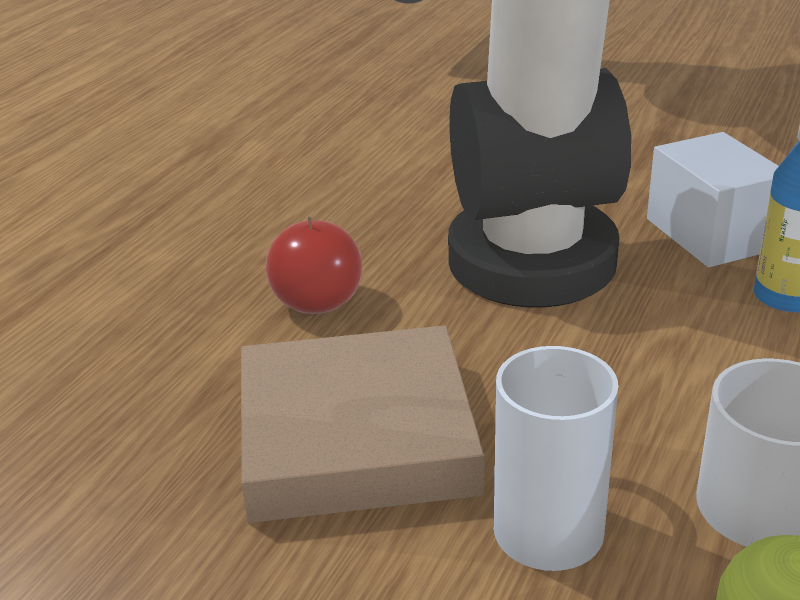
Is the box at (711, 196) or is the mug at (553, 455) the farther one from the camera?
Answer:
box
Please compute the straight-line distance between the box at (711, 196) and the mug at (553, 455). (Unit: mm) Leave out the unit.
Answer:
382
What's the distance from my viewpoint to point (251, 404), in mm? Leave out the unit.
Answer:
717
What's the camera depth reading for point (577, 432), in mm? Leave out the unit.
Answer:
574
What's the range from the camera to point (333, 273), in mm? Leave out the unit.
Answer:
828
